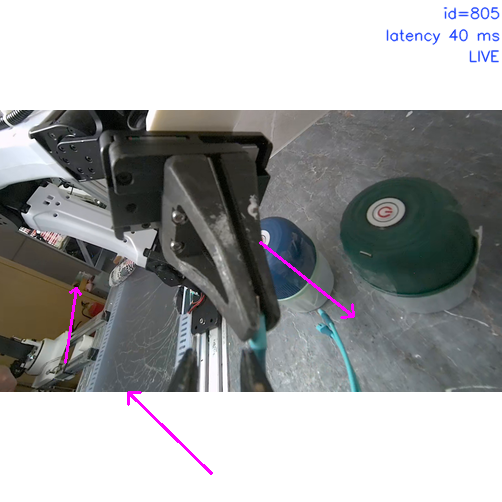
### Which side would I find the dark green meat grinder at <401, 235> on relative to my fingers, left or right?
Right.

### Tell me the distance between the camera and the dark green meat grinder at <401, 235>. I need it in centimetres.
17.1 centimetres.

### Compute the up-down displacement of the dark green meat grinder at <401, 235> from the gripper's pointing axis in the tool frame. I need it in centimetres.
0.7 centimetres up.

